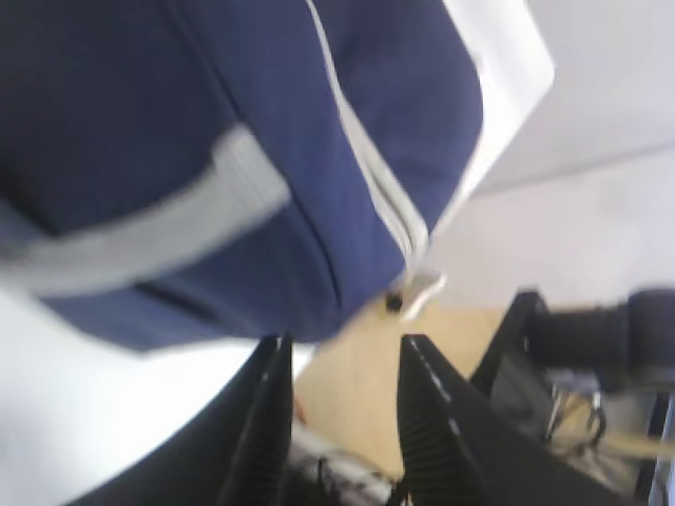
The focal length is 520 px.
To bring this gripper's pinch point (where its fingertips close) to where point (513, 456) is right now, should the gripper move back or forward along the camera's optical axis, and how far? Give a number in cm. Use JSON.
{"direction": "back", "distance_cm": 4.9}

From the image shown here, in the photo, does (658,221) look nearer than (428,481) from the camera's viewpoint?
No

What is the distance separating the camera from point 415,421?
0.330 ft

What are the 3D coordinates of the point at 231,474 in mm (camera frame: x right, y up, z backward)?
(-13, -30, -67)

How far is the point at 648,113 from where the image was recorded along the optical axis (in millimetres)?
726

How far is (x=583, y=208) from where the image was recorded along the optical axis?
86.0 centimetres

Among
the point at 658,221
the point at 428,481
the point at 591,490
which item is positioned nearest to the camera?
the point at 591,490

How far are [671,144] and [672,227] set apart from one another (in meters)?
0.146

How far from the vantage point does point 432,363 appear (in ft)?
0.330

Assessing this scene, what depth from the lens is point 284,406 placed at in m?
0.102

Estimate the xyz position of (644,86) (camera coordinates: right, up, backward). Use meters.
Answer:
(0.411, 0.199, -0.700)

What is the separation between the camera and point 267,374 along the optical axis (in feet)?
0.312

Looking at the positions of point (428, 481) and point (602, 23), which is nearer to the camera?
point (428, 481)

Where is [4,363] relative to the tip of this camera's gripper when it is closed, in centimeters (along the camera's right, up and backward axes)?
(-15.7, -2.7, -12.2)

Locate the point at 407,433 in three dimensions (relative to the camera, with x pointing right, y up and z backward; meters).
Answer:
(0.014, -0.041, -0.108)

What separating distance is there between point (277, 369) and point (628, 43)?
733 mm

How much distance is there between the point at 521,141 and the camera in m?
0.813

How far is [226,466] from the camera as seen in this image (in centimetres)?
6.8

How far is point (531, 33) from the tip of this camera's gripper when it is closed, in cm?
67.0

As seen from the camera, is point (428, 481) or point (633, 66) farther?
point (633, 66)

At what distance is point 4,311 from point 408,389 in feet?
0.738

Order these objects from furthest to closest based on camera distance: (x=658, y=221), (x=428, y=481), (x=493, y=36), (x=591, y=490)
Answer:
(x=658, y=221) > (x=493, y=36) > (x=428, y=481) > (x=591, y=490)

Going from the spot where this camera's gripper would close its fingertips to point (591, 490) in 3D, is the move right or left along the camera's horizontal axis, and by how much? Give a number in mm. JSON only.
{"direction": "right", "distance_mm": 28}

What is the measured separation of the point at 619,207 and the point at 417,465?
864 millimetres

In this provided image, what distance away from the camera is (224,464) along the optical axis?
0.069m
